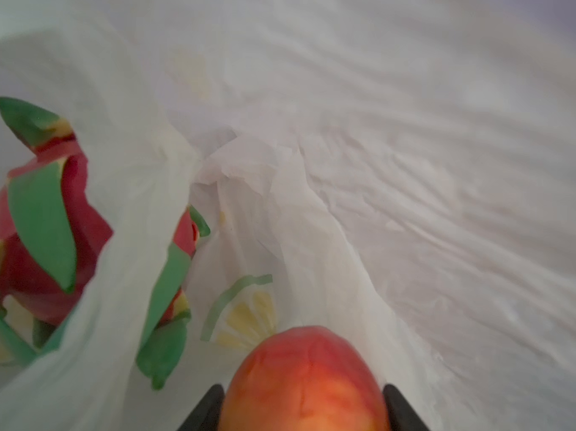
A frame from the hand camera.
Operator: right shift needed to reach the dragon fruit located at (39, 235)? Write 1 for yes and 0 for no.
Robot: 0
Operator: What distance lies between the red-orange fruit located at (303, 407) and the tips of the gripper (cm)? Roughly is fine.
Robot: About 3 cm.
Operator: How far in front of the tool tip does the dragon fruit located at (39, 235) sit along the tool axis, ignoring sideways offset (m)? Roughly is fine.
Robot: About 0.03 m.
